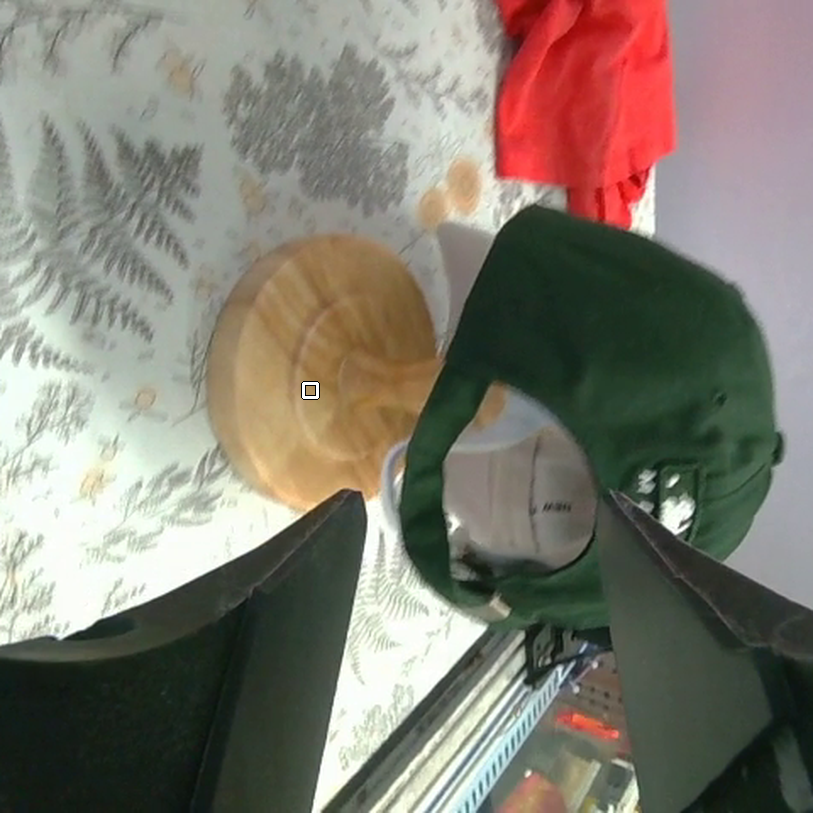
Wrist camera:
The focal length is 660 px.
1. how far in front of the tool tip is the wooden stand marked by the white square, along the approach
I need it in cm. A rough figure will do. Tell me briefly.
14 cm.
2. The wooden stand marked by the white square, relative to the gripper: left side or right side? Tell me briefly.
Left, I think.
